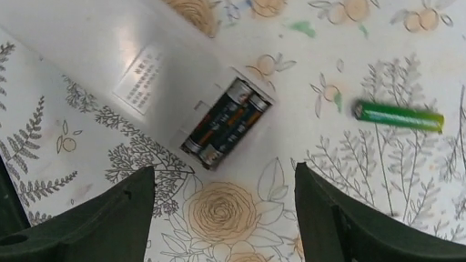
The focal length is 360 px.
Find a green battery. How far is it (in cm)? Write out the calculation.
Location: (371, 112)
Endpoints: (352, 109), (443, 123)
Apparent span = √((443 − 352)² + (123 − 109)²) = 92 px
Physical span ≈ 4.5 cm
Depth = focal length × physical span / apparent span = 360 × 4.5 / 92 = 17.6 cm
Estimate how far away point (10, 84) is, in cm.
17.9
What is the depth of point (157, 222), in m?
0.202
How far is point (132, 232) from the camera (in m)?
0.114
